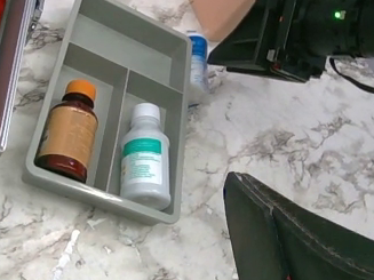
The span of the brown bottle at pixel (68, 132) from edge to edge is 43 mm.
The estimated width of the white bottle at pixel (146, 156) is 43 mm.
